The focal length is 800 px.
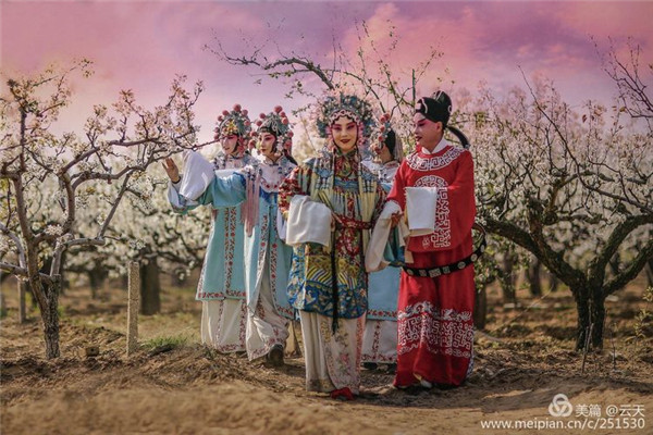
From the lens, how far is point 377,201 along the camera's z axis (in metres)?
6.27

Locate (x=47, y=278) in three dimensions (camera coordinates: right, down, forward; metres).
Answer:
(-2.70, 0.60, 7.78)

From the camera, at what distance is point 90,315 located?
17.6 metres

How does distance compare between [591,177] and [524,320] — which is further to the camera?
[524,320]

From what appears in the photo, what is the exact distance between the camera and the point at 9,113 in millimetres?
6891

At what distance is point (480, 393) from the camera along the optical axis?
6.44 meters

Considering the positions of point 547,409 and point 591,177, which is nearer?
point 547,409

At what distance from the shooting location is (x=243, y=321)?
8.52m

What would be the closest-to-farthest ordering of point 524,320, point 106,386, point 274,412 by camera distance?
1. point 274,412
2. point 106,386
3. point 524,320

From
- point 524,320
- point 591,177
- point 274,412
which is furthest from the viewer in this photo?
point 524,320

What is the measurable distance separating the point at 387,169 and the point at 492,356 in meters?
2.26

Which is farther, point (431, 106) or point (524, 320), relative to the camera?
point (524, 320)

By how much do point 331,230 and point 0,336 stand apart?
847cm

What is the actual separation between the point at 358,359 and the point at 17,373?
2.90 meters

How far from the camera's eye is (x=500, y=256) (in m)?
14.0

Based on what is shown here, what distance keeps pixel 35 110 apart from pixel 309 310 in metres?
3.01

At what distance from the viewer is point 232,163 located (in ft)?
29.0

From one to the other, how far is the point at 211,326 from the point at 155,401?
396 cm

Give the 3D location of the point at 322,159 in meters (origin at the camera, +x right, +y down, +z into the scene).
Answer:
(-0.03, -0.45, 6.26)

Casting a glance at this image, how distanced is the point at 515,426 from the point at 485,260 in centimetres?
658

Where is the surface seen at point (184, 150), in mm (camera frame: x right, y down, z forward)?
(-1309, -617, 7406)

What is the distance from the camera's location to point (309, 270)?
6090mm

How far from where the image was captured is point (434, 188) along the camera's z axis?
21.3 ft
